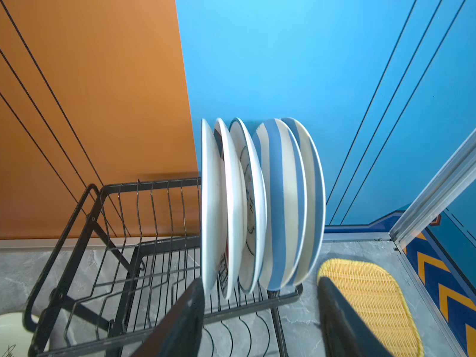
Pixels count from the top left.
Input: How far does the outermost white plate seen at <211, 201> sit from the gripper fingertips (cm)? Return JSON.
Output: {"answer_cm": 8.7}
